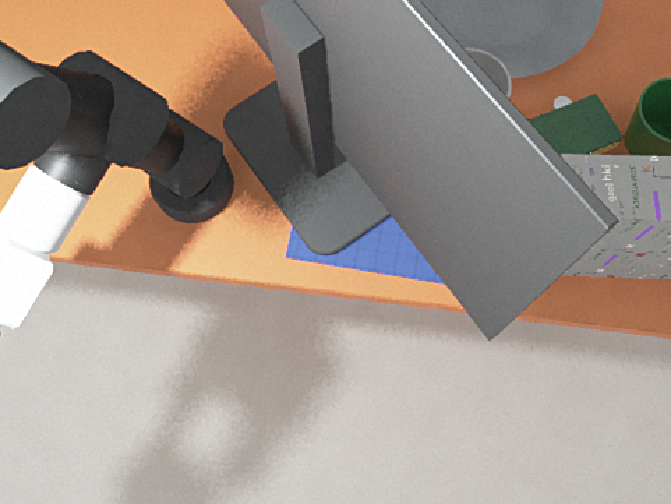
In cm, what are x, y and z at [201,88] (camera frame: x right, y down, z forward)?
(-16.5, -20.2, 86.8)

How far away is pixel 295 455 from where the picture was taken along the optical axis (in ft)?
5.185

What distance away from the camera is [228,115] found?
33.16 inches

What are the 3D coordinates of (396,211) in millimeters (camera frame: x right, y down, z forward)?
(60, -40, 700)

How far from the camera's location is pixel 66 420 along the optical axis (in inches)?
63.70

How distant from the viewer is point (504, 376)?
161.0cm

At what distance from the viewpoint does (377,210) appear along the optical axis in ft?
2.634

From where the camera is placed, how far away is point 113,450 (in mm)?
1597

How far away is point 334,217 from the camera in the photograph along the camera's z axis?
2.633 feet

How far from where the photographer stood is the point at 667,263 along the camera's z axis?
0.718 metres

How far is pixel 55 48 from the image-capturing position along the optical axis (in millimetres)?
891

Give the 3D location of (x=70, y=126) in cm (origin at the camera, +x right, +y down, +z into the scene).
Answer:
(-19.3, -9.2, 51.4)
